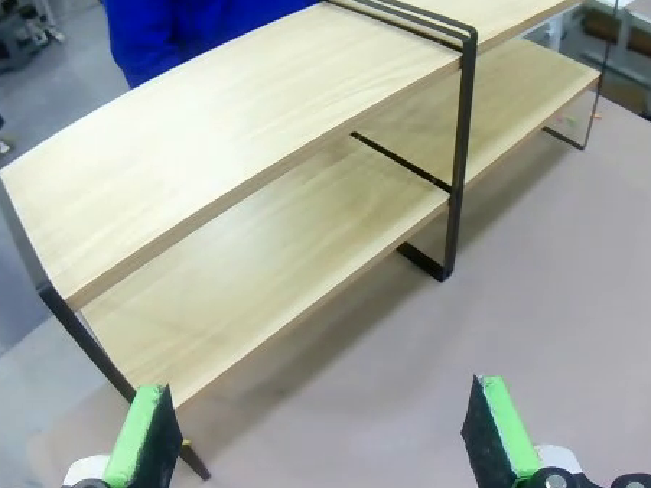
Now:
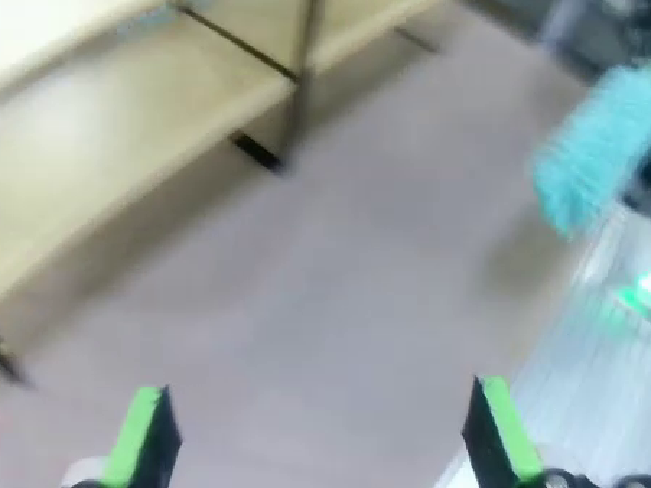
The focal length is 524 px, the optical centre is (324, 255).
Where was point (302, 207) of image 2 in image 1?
[465, 313]
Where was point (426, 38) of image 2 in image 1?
[570, 134]
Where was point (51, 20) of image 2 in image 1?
[233, 159]
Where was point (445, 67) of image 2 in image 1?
[591, 162]
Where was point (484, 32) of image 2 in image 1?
[624, 122]
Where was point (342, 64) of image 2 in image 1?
[494, 168]
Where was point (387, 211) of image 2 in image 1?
[545, 314]
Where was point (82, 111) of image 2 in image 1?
[257, 230]
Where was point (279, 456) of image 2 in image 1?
out of view
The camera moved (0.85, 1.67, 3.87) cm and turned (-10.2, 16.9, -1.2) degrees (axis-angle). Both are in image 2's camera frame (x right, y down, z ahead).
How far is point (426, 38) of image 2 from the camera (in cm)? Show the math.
Match in image 1: (570, 134)
Lens distortion: too large to triangulate
Estimated depth ≈ 88.9 cm
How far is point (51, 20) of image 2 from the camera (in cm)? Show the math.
Match in image 1: (233, 159)
Lens distortion: too large to triangulate
Estimated depth ≈ 28.7 cm
